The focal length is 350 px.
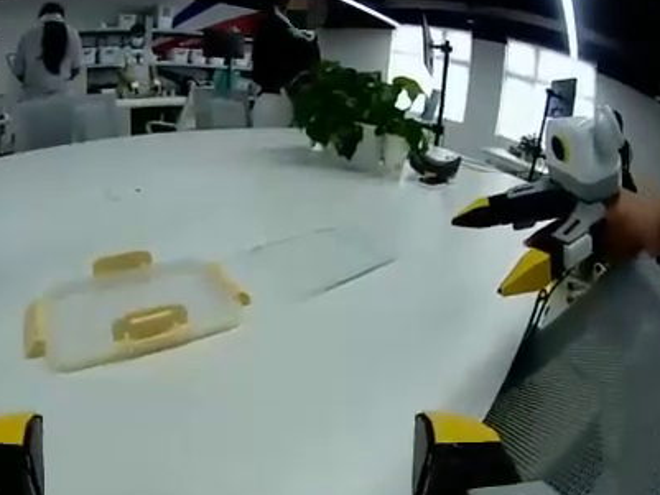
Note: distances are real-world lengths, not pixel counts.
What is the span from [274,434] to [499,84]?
5.817 metres

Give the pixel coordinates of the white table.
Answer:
(221,415)

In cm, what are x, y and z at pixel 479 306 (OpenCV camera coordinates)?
(18.3, 6.7, 38.7)

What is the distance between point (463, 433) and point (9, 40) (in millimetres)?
5909

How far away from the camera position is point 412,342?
30.7 centimetres

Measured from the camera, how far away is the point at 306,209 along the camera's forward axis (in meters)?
0.564

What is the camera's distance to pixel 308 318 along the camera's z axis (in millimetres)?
313

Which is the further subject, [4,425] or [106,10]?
[106,10]

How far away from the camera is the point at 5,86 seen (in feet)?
8.663

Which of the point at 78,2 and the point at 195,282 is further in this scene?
the point at 78,2

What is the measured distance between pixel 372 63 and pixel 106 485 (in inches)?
260.13

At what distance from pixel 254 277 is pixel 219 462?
0.695 ft

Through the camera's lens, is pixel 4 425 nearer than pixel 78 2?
Yes

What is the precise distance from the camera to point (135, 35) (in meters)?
4.191

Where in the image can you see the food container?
(132, 313)

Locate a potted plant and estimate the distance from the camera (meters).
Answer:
(353, 107), 0.815 meters

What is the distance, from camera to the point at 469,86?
191.13 inches

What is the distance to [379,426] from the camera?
217 mm

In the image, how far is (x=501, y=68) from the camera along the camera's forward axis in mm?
4491

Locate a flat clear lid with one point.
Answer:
(311,257)

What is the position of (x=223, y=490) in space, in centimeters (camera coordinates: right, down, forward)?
(-5.1, 13.5, 15.2)
